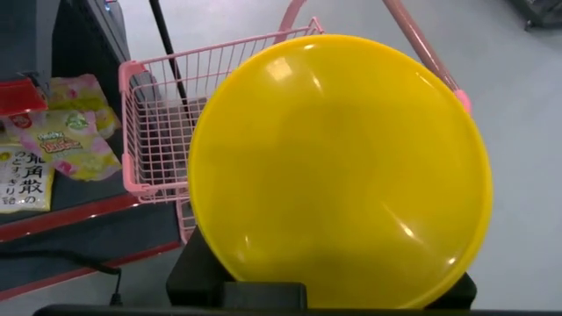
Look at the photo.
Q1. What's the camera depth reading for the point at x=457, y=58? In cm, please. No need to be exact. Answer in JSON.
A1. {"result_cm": 189}

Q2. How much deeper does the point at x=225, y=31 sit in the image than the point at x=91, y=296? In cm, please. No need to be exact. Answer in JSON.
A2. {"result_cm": 74}

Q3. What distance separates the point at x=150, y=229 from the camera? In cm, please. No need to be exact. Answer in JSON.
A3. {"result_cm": 107}

